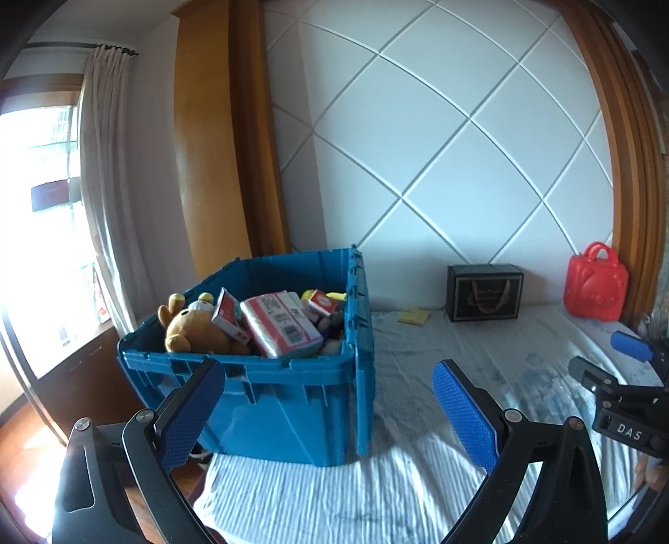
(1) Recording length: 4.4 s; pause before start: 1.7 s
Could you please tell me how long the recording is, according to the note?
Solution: The recording is 4.4 s long.
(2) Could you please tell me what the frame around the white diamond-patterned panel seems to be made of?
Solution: Wood, by the look of it
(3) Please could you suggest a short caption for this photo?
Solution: Filled blue bin in a sunlit room
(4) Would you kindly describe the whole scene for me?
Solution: A large blue bin filled with a plush toy and assorted packages sits on a light, wrinkled cover in front of a white diamond-patterned panel. A black box and a red container with a handle stand further back, and a bright window with a pale curtain is on the left. Dark gripper jaws with blue pads reach in from the bottom and right.
(5) What's the distance from my viewpoint to the spot at (226, 180) (centimeters)?
Solution: Approximately 83.2 centimeters.
